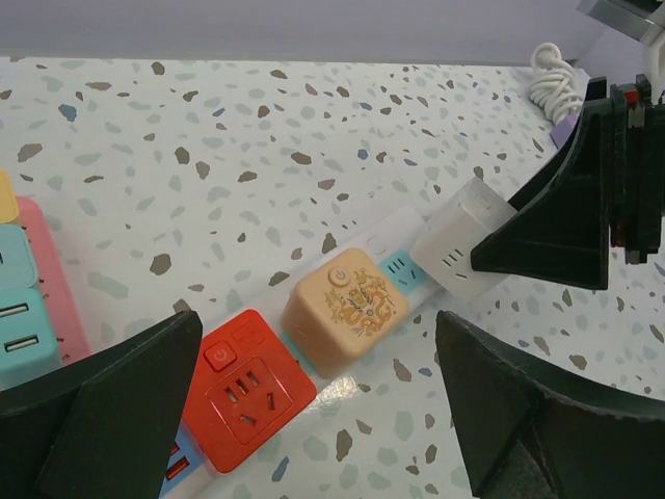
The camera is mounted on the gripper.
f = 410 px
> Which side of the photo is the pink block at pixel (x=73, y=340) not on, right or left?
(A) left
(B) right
(B)
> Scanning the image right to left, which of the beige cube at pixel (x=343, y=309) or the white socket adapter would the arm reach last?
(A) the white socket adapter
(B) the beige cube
(B)
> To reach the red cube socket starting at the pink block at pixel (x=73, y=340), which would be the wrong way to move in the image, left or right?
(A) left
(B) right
(A)
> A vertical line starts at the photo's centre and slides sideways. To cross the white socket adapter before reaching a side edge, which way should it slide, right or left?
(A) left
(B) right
(B)
